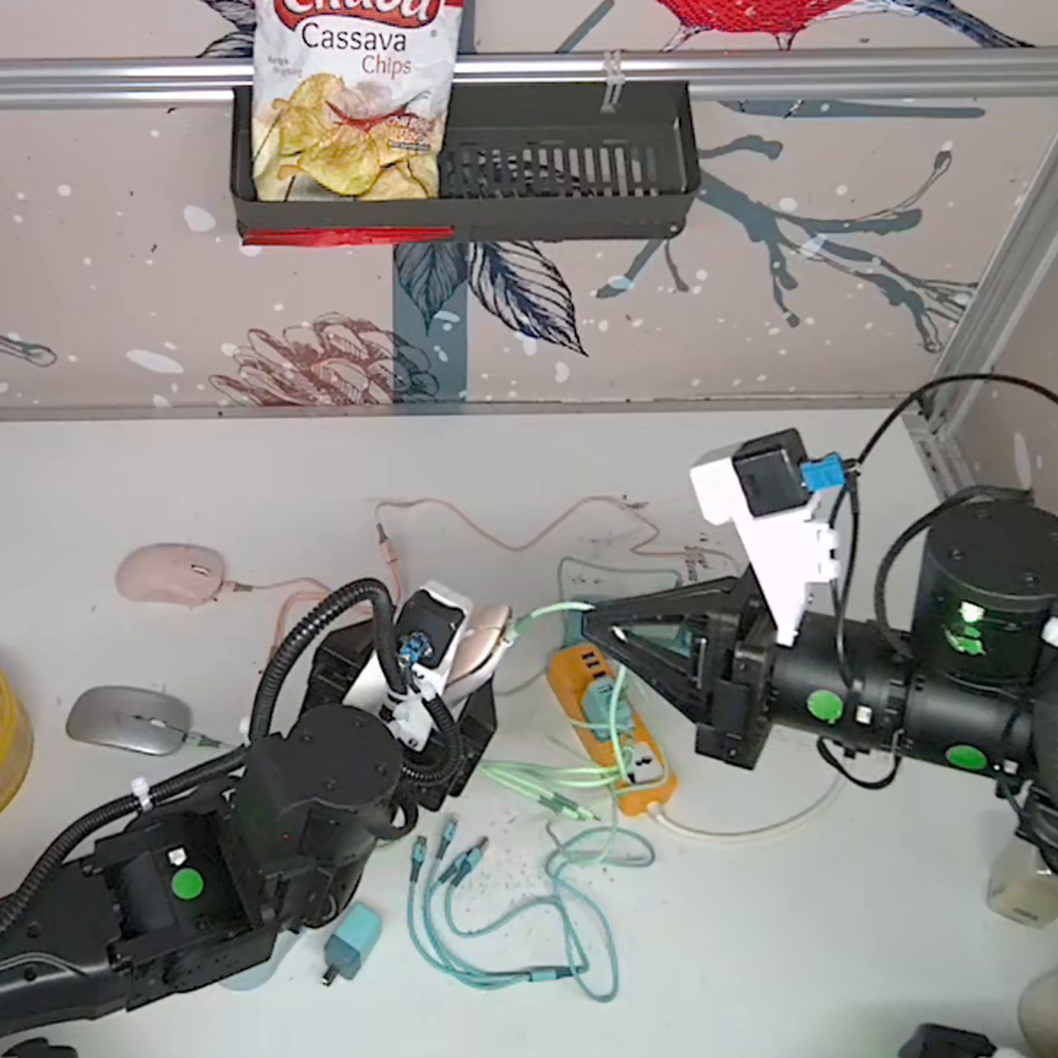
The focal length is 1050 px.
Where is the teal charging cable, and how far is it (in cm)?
(534, 942), 85.1 cm
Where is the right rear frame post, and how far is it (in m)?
(989, 303), 1.143 m
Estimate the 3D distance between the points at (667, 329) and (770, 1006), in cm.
70.6
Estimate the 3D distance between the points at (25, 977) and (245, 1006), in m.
0.408
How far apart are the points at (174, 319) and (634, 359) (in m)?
0.532
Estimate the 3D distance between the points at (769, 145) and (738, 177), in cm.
4.0
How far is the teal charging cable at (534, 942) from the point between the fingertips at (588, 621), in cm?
41.5
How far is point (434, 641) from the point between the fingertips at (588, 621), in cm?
8.2
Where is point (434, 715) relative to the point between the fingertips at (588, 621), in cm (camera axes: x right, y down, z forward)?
-8.2, 4.9, -0.3
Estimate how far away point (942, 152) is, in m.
1.040
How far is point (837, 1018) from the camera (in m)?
0.825
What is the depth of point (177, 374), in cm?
124.2
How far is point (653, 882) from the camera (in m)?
0.874
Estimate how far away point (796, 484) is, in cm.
46.9
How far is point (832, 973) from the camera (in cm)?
83.3
